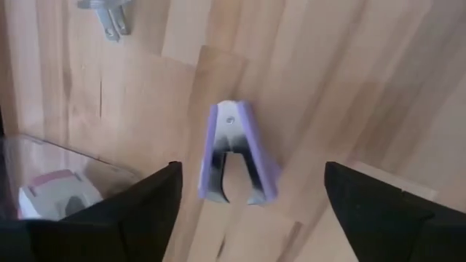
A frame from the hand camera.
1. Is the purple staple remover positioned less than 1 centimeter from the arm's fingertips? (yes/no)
No.
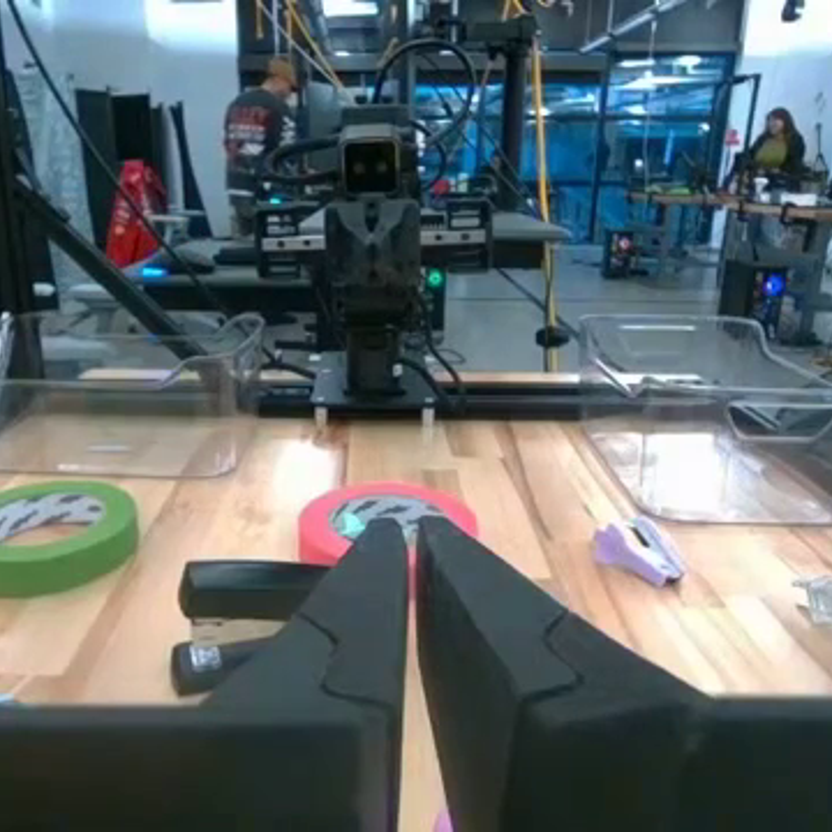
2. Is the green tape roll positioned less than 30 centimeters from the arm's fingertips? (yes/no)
No.
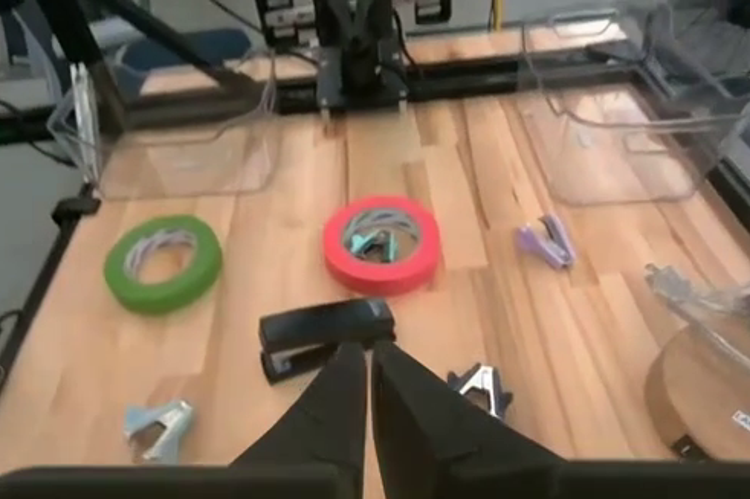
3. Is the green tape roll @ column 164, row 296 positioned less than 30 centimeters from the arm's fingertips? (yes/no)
No.
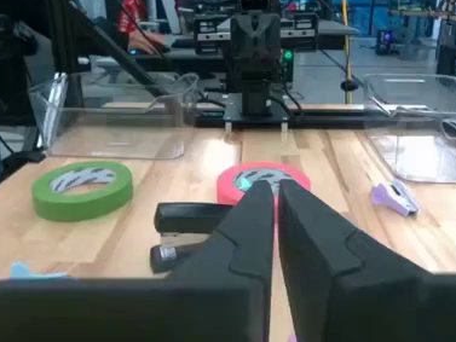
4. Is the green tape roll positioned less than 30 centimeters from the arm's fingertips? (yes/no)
No.
